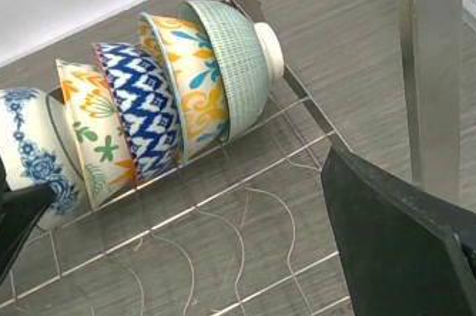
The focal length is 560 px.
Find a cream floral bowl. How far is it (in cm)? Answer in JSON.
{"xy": [178, 43], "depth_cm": 38.3}
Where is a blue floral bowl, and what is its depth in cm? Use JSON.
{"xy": [29, 133], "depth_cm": 38.8}
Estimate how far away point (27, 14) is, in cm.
67.9
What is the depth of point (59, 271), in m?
0.472
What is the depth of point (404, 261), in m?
0.099
